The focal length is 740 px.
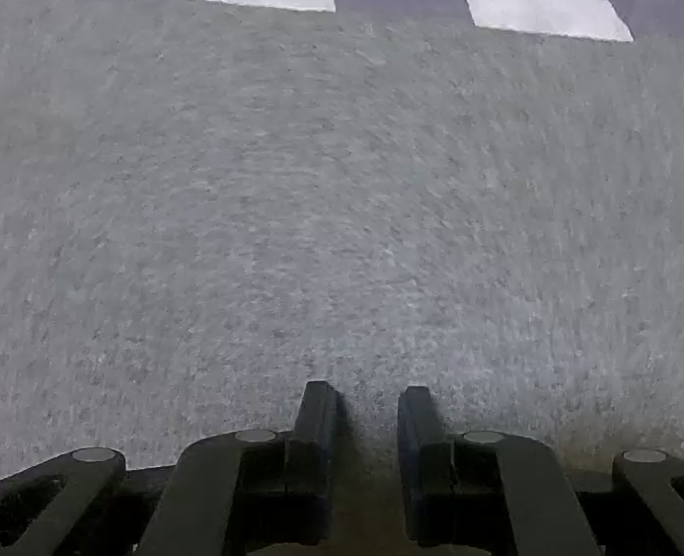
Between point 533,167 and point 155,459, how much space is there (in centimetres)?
12.6

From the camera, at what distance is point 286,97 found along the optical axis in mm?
212

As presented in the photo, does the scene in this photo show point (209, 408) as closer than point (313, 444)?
No

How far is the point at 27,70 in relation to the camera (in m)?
0.223

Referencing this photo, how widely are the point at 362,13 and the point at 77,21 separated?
0.335 feet

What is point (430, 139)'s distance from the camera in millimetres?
202

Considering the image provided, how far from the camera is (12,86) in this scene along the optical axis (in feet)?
0.719

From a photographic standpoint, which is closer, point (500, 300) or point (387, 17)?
point (500, 300)

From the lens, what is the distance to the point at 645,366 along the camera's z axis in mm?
170

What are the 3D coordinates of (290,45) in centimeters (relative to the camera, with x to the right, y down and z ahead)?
(-1.7, -7.4, 22.6)

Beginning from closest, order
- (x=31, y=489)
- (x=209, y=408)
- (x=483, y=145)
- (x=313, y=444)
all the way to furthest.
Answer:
(x=31, y=489) → (x=313, y=444) → (x=209, y=408) → (x=483, y=145)

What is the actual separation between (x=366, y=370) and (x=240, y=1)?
0.504 feet

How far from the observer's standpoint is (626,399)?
16.6 cm

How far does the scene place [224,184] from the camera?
0.194 meters

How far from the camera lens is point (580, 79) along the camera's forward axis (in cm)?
22.2

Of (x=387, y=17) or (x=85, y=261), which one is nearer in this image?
(x=85, y=261)

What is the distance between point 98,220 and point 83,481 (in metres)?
0.114

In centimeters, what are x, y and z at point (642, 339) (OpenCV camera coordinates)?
(7.5, 1.6, 17.4)

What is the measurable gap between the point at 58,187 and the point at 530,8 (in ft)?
0.577

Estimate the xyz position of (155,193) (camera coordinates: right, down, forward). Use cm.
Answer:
(-5.1, -2.3, 19.3)

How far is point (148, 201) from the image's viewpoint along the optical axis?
0.192 metres

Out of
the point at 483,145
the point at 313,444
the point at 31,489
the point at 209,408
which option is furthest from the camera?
the point at 483,145

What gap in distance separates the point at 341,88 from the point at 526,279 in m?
0.081
